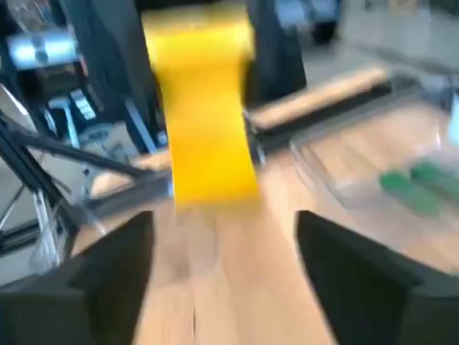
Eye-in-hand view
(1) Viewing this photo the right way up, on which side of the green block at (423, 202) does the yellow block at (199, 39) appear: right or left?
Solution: left
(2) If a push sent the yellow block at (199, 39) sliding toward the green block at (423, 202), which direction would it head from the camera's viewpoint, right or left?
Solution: right
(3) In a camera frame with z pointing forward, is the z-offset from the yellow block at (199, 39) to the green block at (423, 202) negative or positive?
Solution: positive
